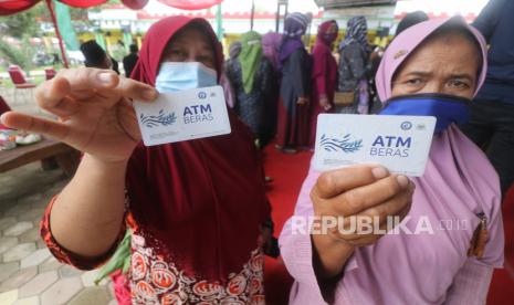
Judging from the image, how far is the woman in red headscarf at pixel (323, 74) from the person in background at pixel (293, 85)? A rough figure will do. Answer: 0.3 metres
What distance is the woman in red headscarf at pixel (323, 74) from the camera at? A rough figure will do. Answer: 3.5 metres
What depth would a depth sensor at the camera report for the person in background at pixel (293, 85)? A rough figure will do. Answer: 3.6 metres
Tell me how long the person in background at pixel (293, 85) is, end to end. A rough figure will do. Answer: 1.6 metres
